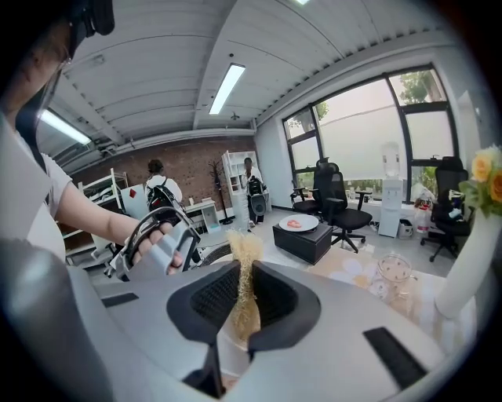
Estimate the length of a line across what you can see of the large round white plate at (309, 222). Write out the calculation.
True size ≈ 15.3 cm
Edge pixels: (279, 222), (318, 222)
Size in pixels = 318 - 279 = 39 px
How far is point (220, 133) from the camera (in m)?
2.964
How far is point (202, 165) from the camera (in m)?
3.035
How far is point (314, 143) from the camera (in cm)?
239.9
